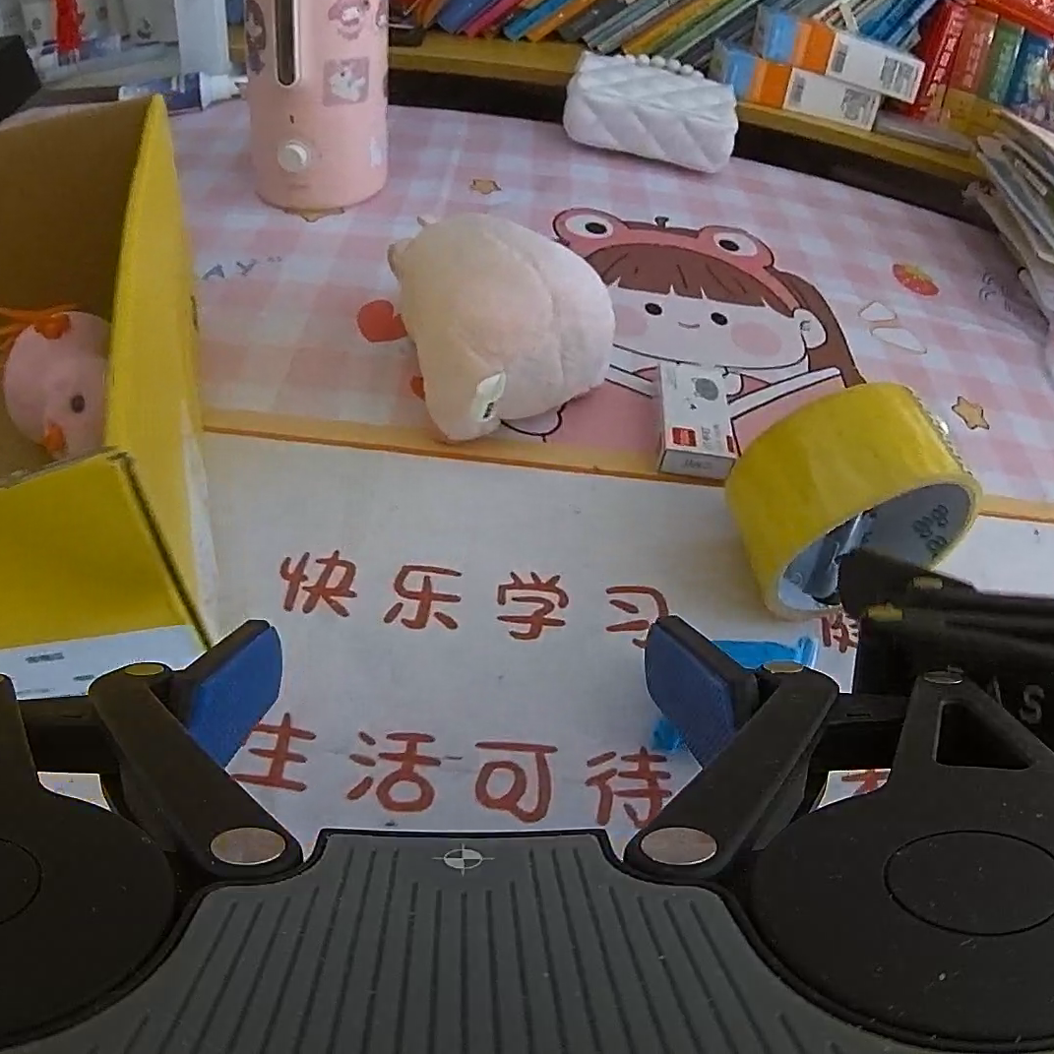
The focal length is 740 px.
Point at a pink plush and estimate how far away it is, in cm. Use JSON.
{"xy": [501, 326], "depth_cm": 25.1}
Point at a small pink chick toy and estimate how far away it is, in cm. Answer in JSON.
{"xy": [57, 389], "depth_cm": 24.0}
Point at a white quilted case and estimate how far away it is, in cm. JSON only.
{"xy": [651, 110], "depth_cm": 45.1}
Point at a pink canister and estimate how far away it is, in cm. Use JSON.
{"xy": [317, 69], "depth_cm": 34.7}
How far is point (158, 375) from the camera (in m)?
0.186
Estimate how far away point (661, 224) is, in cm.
43.3
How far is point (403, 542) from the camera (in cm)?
26.0
